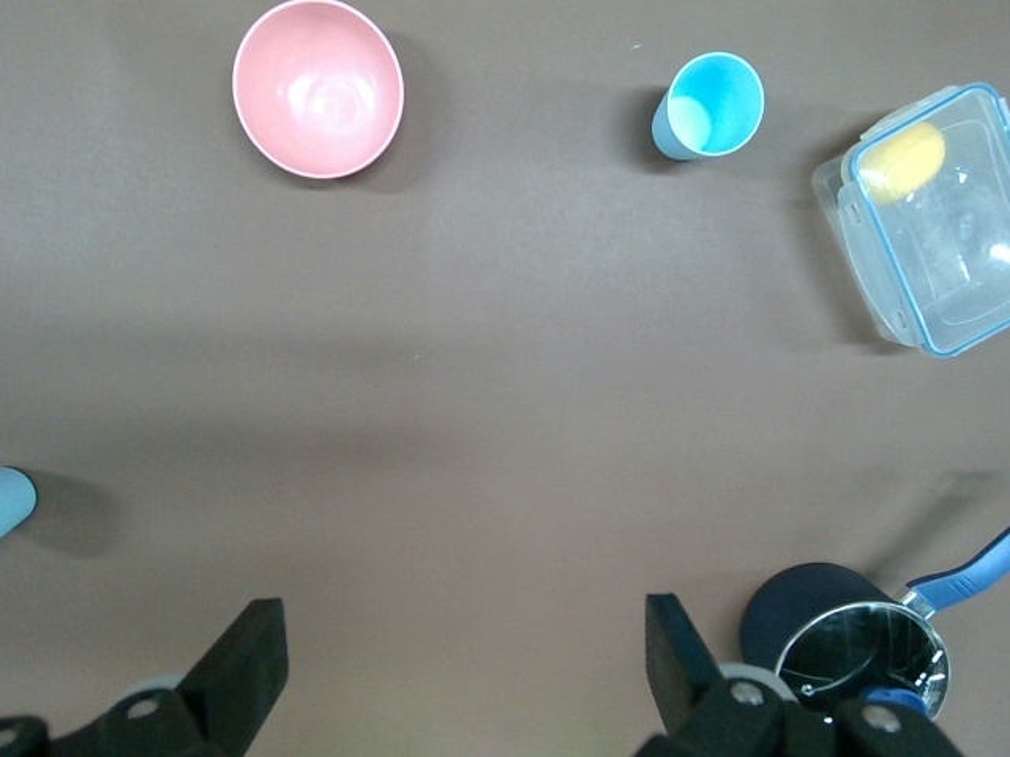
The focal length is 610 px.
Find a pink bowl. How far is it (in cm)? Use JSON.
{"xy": [317, 78], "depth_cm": 51.3}
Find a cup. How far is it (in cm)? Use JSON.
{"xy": [710, 111], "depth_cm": 53.7}
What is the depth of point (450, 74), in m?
0.531
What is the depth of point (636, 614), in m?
0.633
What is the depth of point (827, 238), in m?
0.570
